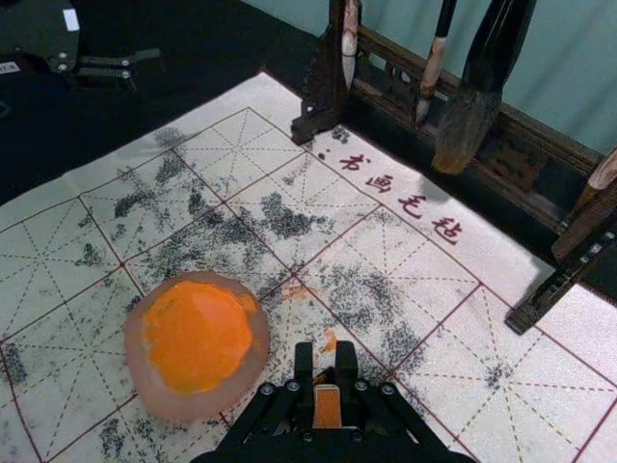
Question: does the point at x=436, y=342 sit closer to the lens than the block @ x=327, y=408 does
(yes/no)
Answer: No

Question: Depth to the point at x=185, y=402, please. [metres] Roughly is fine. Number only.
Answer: 0.23

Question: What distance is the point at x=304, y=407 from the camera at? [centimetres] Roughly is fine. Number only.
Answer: 13

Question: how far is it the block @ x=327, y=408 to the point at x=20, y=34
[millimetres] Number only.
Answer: 321

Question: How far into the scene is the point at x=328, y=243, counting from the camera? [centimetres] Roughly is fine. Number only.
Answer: 31

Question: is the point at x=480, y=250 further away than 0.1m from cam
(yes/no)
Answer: Yes

